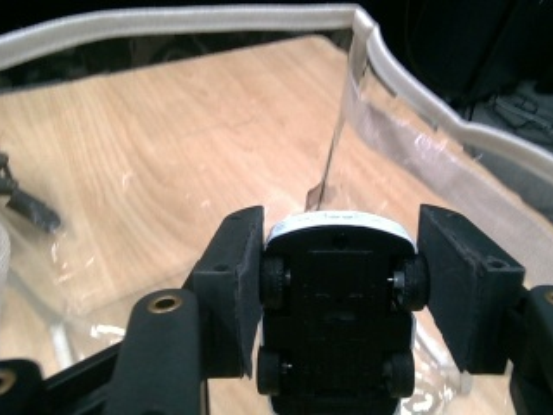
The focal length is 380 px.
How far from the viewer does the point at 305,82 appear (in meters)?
0.524

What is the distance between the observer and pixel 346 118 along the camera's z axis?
0.787 feet

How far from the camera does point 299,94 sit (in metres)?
0.503

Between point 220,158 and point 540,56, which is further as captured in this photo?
point 540,56

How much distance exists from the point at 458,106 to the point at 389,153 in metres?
1.539

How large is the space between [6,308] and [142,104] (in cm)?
26.3

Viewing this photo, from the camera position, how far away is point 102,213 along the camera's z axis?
0.363 meters

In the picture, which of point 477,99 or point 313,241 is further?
point 477,99

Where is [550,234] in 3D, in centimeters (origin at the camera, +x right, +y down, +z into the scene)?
(13.4, 1.3, 17.1)

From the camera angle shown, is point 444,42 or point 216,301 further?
point 444,42

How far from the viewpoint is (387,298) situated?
0.299 feet

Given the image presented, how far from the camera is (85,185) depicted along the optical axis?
382mm

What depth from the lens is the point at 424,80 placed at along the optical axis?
1.514 m

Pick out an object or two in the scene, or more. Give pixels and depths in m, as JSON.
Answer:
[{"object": "toy car", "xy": [337, 329], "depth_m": 0.093}]

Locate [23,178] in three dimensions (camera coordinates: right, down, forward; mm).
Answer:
(-241, -27, 381)

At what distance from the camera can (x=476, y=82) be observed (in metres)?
1.397

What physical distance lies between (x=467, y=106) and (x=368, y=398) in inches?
67.81

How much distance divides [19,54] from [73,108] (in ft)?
0.978
